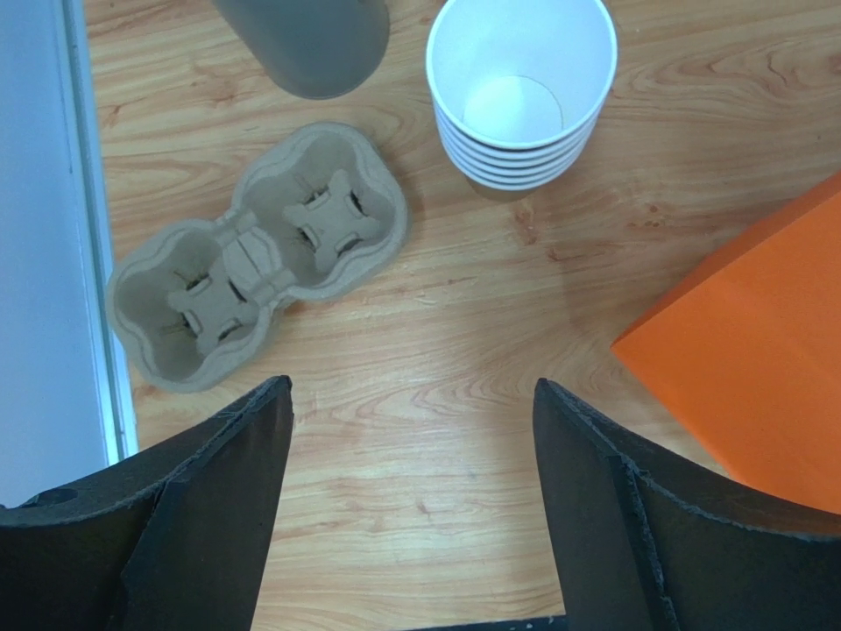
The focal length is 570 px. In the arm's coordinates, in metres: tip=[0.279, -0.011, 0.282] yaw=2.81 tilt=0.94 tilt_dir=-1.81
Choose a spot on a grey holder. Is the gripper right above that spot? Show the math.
Grey holder: at (307, 235)
Going straight down, the gripper lands at: (459, 369)
Error right in the image ≈ -0.109 m
Error up in the image ≈ 0.096 m
Image right, in the arm's axes = (cos(yaw), sin(yaw)) = (cos(2.81), sin(2.81)) = (-0.946, 0.326)
Image up, in the arm's axes = (-sin(yaw), cos(yaw)) = (-0.326, -0.946)
Move = error right × image right + error up × image up = -0.109 × (-0.946, 0.326) + 0.096 × (-0.326, -0.946) = (0.072, -0.126) m
Target = tip + move = (0.279, -0.011) + (0.072, -0.126) = (0.351, -0.137) m
Length of the move = √(0.072² + (-0.126)²) = 0.145 m
Lined up (within 0.02 m)? 0.145 ≥ 0.02, so no
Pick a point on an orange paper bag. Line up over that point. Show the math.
Orange paper bag: at (797, 351)
Going straight down, the gripper lands at: (459, 369)
Error right in the image ≈ 0.161 m
Error up in the image ≈ 0.013 m
Image right, in the arm's axes = (cos(yaw), sin(yaw)) = (cos(2.81), sin(2.81)) = (-0.946, 0.326)
Image up, in the arm's axes = (-sin(yaw), cos(yaw)) = (-0.326, -0.946)
Move = error right × image right + error up × image up = 0.161 × (-0.946, 0.326) + 0.013 × (-0.326, -0.946) = (-0.157, 0.040) m
Target = tip + move = (0.279, -0.011) + (-0.157, 0.040) = (0.122, 0.029) m
Length of the move = √((-0.157)² + 0.040²) = 0.162 m
Lined up already (within 0.02 m)? 0.162 ≥ 0.02, so no
